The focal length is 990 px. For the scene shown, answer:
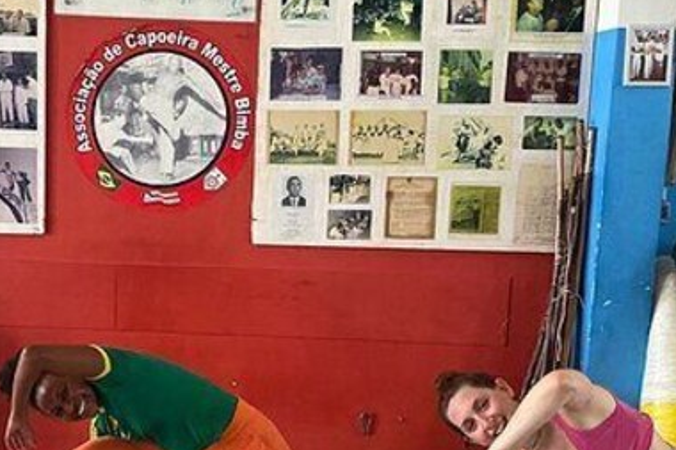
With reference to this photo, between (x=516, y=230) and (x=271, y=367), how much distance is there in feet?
4.35

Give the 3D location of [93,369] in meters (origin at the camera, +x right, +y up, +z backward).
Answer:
(-0.78, -0.46, -3.08)

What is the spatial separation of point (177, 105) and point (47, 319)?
1.21 metres

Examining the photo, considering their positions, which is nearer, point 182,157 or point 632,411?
point 632,411

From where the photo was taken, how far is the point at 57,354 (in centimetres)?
305

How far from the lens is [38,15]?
15.1 feet

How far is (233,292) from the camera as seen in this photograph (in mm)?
4772

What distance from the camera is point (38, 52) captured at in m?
4.60

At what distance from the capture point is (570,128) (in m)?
4.88

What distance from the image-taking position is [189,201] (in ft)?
15.5

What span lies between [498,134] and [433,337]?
999 mm

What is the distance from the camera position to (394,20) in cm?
479

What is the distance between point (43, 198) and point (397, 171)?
1.69 m

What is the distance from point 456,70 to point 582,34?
0.59 metres

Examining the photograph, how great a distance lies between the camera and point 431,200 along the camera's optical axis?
15.9ft

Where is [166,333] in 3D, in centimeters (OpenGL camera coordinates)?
(-83, -52, -473)

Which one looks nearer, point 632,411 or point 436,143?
point 632,411

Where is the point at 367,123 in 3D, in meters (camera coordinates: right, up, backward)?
(0.13, 0.47, -4.81)

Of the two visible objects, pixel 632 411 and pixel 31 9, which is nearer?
pixel 632 411

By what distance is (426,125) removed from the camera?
4.85m

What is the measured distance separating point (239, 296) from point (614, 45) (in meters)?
2.01
